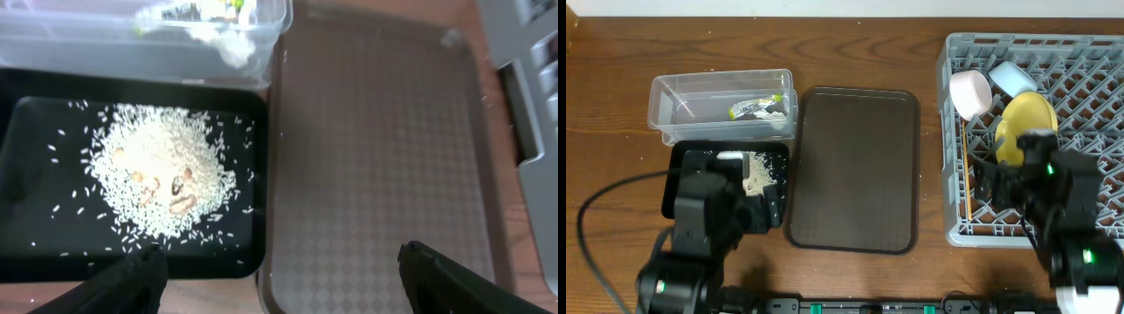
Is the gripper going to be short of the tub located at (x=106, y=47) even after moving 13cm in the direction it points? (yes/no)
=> yes
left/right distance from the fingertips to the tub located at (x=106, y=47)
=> left: 16.6cm
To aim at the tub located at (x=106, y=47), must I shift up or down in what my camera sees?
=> up
